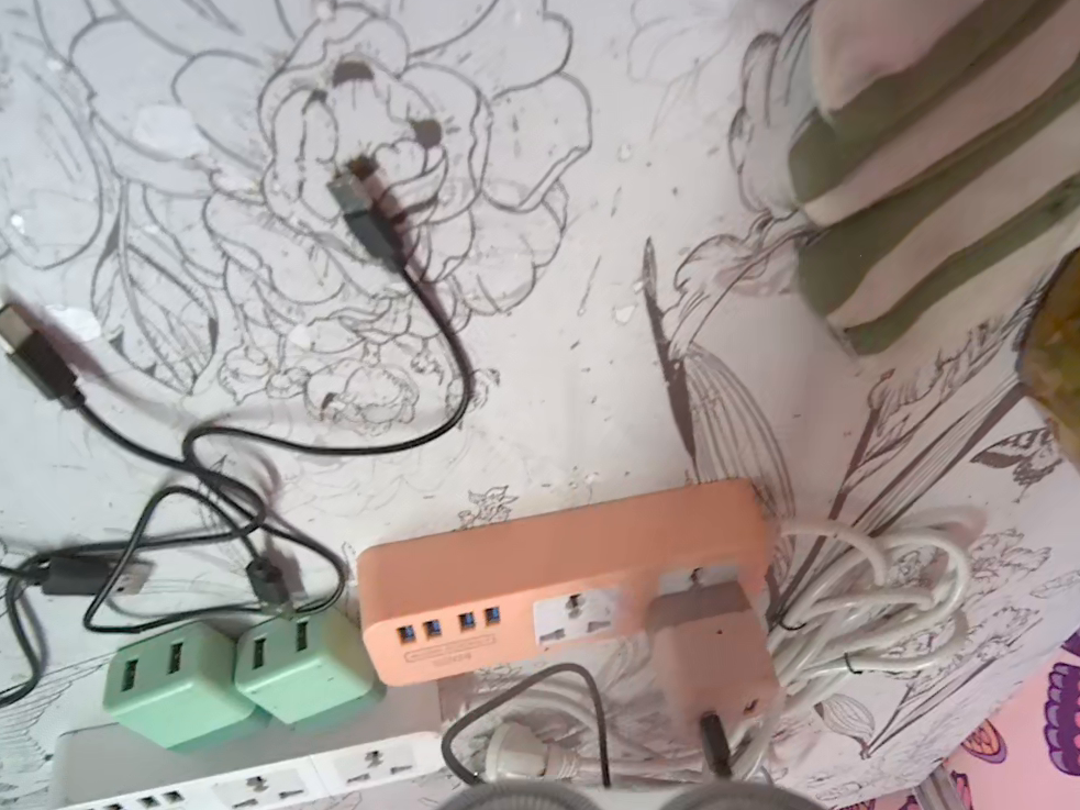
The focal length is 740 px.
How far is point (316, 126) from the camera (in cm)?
16.4
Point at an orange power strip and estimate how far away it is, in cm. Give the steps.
Pixel: (472, 599)
Edges: (362, 620), (770, 542)
Size in the image = √((770 − 362)² + (620 − 542)²) = 415 px
Actual size ≈ 15.2 cm
Distance from the camera = focal length × actual size / size in the image = 740 × 15.2 / 415 = 27.1 cm
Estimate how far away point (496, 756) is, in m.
0.401
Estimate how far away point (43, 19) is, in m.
0.138
